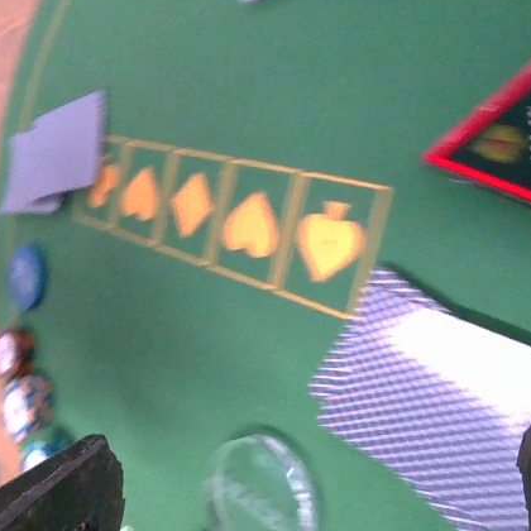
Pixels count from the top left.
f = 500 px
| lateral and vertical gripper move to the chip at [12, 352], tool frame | left 21.8 centimeters; down 12.1 centimeters |
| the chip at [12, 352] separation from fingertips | 33.3 centimeters |
